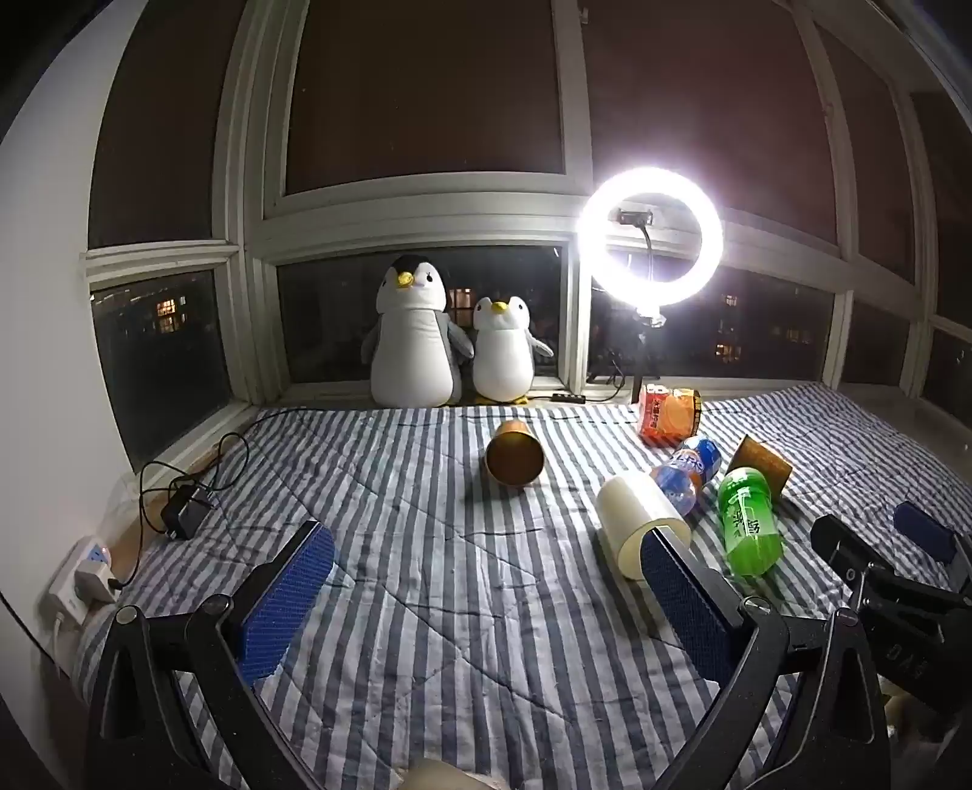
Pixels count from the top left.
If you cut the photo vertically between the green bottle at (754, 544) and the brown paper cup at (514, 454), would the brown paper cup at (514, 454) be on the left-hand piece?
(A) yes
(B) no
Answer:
A
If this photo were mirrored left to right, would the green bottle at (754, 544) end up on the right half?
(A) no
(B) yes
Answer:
A
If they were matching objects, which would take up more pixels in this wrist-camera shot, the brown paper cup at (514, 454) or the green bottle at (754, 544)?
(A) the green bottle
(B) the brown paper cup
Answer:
A
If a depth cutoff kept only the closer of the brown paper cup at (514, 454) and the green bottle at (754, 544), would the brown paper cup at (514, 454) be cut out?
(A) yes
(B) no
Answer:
A
